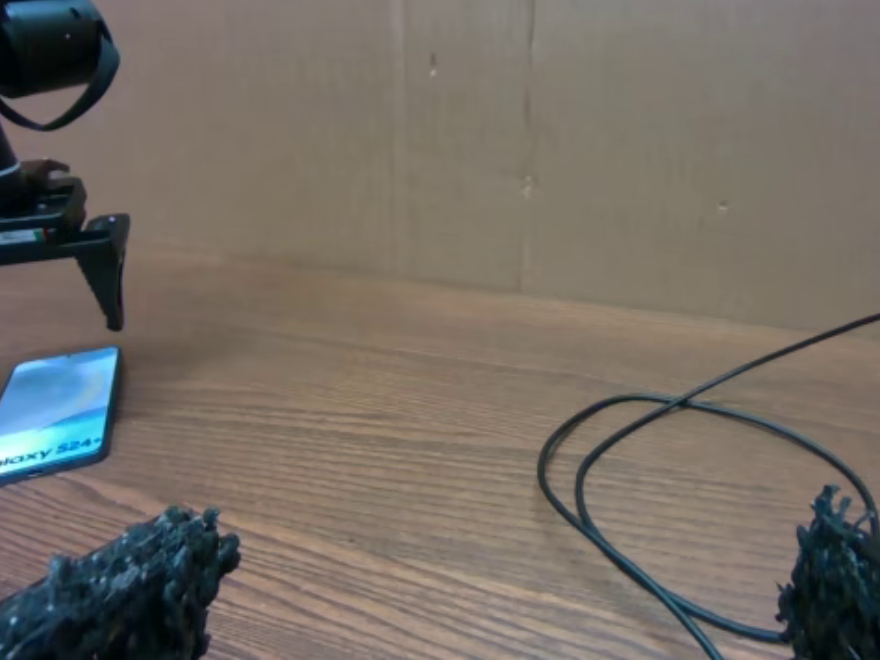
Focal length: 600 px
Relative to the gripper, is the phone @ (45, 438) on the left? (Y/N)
Y
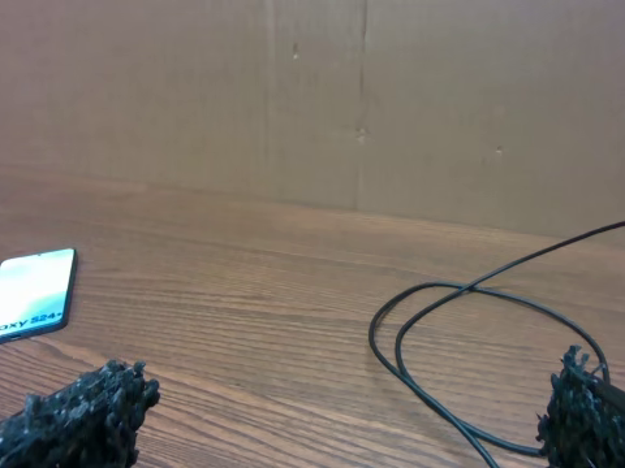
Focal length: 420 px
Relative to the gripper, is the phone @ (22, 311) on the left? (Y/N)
Y
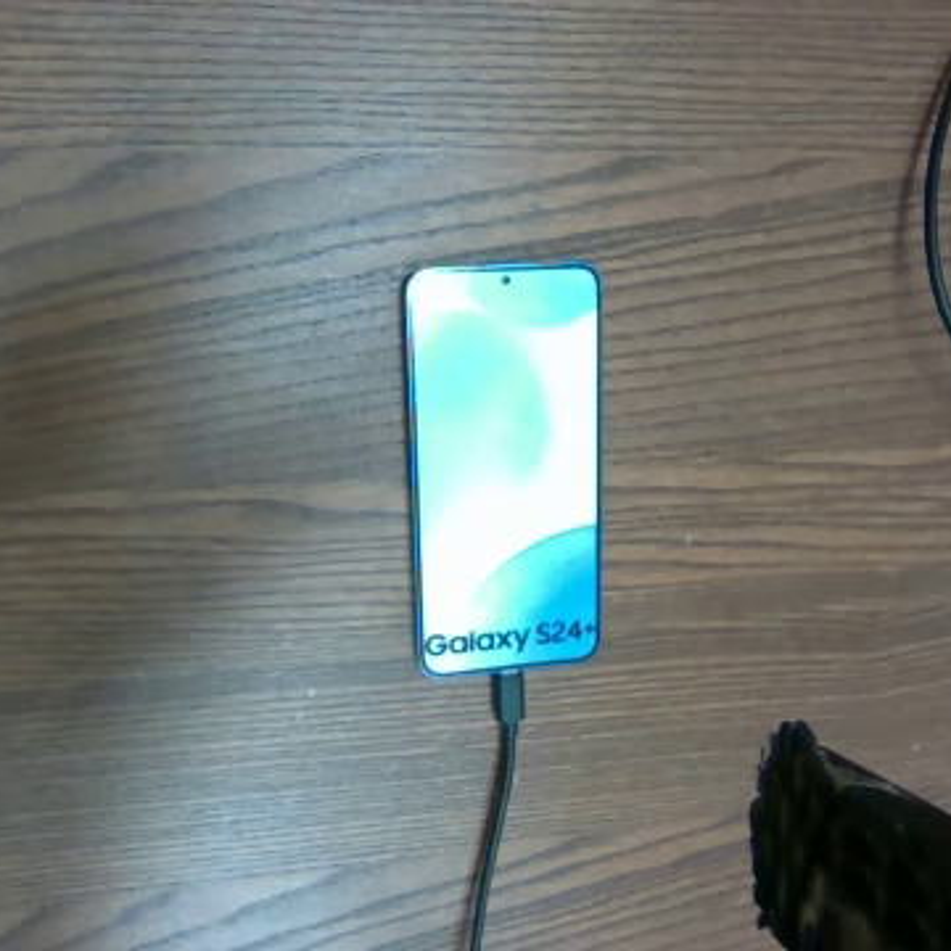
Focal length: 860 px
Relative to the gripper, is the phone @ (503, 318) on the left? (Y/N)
N
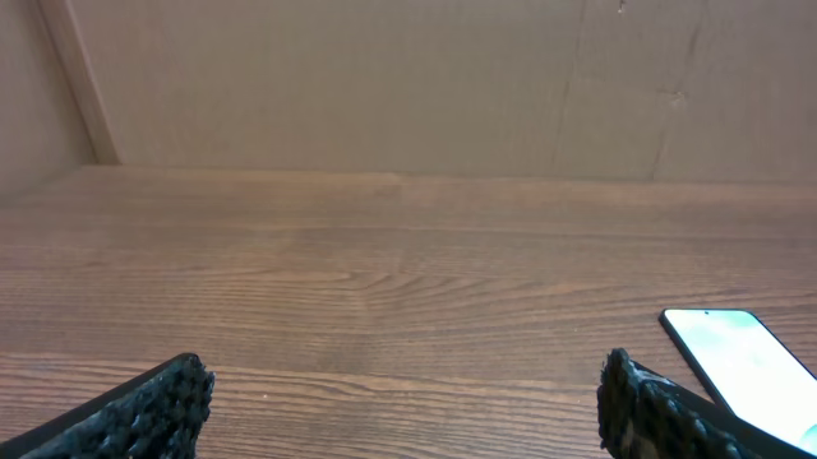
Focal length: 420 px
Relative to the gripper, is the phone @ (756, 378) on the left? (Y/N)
N
